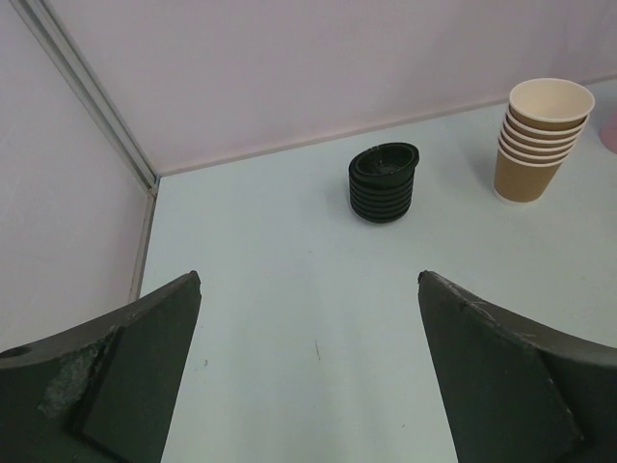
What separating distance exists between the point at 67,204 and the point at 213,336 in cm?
26.0

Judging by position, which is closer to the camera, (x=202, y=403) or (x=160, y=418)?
(x=160, y=418)

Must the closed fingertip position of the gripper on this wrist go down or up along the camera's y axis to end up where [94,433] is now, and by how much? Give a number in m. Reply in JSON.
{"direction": "down", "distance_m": 0.023}

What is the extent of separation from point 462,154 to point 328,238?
10.64 inches

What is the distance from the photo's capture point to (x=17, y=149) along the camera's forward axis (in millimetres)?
430

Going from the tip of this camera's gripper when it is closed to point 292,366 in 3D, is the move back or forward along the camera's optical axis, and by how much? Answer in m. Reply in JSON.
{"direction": "forward", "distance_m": 0.295}

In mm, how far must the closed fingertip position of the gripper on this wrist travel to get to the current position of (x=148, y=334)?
64

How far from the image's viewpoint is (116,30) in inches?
21.03

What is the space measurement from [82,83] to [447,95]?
61.2cm

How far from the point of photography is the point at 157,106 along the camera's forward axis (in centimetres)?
63.0

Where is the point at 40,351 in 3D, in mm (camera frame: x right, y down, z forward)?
(-54, 23, 74)

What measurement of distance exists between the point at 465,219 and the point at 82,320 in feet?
1.741

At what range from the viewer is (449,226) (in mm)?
532

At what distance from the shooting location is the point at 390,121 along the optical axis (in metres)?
0.714

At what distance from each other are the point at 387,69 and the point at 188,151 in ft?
1.271

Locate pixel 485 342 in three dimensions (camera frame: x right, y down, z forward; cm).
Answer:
(4.3, 2.7, 9.2)

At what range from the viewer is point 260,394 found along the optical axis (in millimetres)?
430

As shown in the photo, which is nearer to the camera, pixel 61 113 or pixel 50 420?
pixel 50 420

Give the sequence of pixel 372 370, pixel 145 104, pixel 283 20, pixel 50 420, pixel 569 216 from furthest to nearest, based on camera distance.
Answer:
pixel 145 104
pixel 283 20
pixel 569 216
pixel 372 370
pixel 50 420

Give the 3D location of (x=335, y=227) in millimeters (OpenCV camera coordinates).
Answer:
(34, -11, 564)

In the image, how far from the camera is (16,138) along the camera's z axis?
432mm

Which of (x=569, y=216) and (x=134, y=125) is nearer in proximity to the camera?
(x=569, y=216)

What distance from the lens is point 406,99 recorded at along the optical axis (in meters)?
0.686

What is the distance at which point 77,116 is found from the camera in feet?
1.823

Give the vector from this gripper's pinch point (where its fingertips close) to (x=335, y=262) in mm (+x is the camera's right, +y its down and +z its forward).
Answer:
(35, 22, 374)

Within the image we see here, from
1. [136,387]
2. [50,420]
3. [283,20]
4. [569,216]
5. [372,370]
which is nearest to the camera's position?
[50,420]

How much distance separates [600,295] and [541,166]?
0.167 meters
